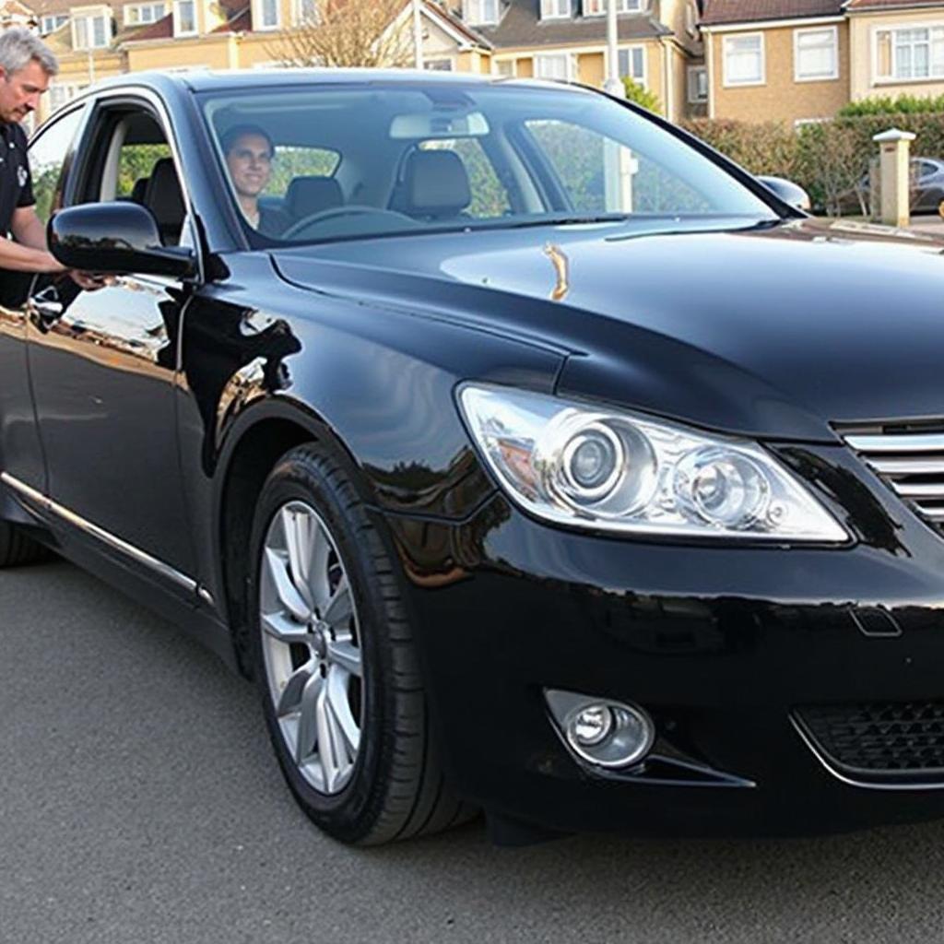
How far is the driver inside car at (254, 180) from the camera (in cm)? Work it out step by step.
Edge pixels: (245, 125), (267, 236)
Real size ≈ 28.2 cm
Apparent size = √((267 - 245)² + (236 - 125)²) = 113 px
Focal length ≈ 1550 px
Depth = focal length × real size / apparent size = 1550 × 28.2 / 113 = 386.8 cm
